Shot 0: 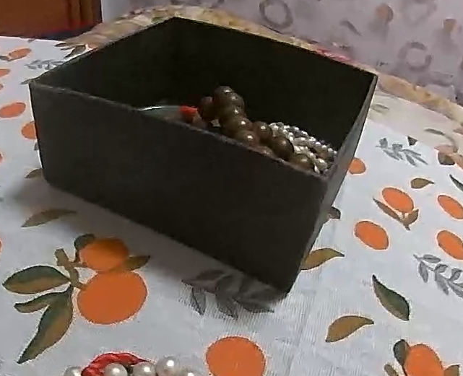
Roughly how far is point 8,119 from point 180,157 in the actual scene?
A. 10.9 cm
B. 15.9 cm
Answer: B
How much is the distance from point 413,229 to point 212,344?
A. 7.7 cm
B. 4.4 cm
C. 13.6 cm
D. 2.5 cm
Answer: C
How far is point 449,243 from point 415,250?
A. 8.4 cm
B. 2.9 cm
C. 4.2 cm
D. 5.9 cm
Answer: B
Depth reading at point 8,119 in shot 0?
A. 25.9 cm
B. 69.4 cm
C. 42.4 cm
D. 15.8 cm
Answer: A
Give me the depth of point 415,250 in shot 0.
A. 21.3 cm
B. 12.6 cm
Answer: A
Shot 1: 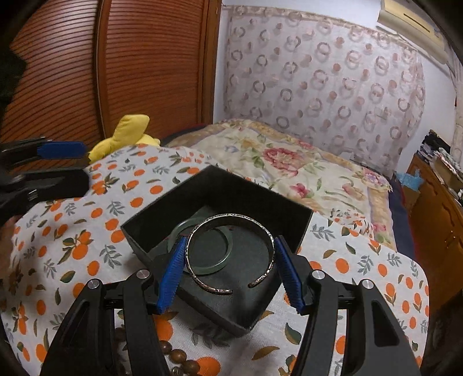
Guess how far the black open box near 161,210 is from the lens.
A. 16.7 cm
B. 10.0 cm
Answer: A
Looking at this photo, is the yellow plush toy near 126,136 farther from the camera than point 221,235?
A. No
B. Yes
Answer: B
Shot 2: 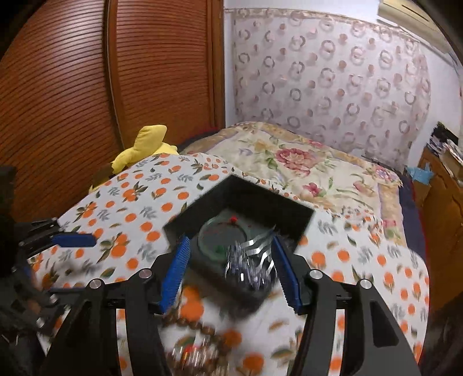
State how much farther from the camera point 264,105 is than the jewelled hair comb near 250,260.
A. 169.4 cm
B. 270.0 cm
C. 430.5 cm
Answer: A
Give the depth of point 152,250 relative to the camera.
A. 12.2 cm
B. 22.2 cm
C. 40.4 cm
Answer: B
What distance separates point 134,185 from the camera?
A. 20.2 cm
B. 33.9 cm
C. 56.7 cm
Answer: B
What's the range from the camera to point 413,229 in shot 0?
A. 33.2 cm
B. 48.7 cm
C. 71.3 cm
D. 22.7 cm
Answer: D
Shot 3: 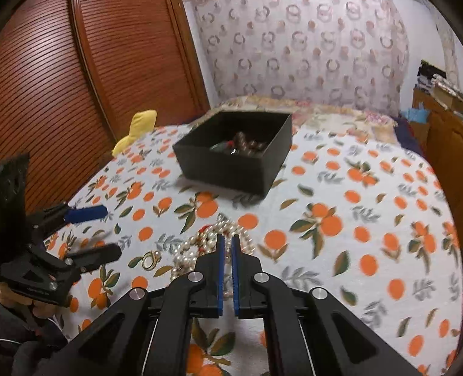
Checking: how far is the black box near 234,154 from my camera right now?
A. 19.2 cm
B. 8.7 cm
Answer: A
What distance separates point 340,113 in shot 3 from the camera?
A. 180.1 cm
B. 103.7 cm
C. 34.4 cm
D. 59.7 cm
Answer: B
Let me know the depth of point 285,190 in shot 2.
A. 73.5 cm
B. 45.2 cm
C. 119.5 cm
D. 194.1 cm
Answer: A
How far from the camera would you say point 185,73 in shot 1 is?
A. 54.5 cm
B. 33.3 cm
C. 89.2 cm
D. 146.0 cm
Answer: C
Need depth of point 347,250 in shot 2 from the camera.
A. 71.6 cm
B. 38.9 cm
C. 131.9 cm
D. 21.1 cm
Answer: D
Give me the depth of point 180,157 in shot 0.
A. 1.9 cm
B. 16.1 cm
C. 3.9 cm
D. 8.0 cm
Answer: B
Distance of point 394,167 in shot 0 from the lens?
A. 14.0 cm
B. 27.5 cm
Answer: B
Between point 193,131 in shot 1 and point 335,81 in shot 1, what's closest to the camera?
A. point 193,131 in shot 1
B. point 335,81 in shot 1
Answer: A
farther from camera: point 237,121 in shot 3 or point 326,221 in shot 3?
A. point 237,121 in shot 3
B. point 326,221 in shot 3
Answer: A
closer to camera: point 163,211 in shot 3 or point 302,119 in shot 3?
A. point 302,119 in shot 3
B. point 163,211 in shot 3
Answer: B
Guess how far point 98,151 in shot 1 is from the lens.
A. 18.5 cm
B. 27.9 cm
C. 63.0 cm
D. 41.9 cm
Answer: D
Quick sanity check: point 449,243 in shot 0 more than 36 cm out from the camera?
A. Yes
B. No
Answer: B
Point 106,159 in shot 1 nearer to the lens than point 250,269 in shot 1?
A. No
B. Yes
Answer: A
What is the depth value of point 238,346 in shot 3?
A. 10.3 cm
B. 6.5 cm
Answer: A
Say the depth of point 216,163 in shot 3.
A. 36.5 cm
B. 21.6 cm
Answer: B
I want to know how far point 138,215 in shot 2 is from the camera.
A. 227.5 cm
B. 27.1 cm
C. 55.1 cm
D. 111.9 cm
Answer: B
